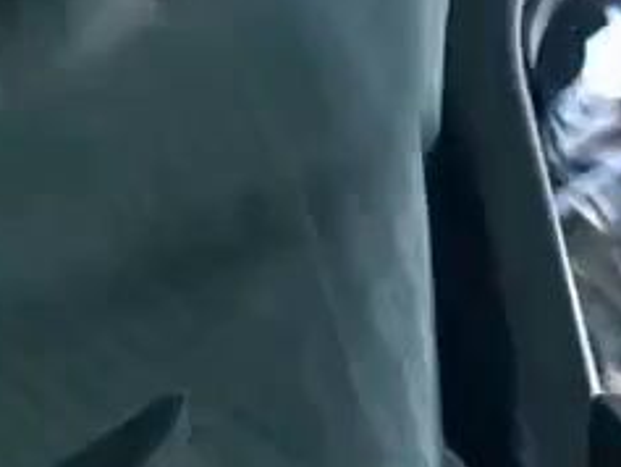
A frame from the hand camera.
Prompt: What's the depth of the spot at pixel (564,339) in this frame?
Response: 11.1 inches

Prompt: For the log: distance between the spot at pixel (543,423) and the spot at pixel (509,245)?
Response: 2.4 inches

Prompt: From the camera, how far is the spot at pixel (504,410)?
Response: 11.2 inches

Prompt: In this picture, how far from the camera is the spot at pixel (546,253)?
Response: 11.1 inches

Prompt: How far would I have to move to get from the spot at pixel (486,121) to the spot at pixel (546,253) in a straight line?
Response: 1.9 inches

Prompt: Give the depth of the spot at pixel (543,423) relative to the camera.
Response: 11.1 inches

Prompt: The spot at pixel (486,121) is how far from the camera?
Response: 11.0 inches

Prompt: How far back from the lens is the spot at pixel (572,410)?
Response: 11.1 inches

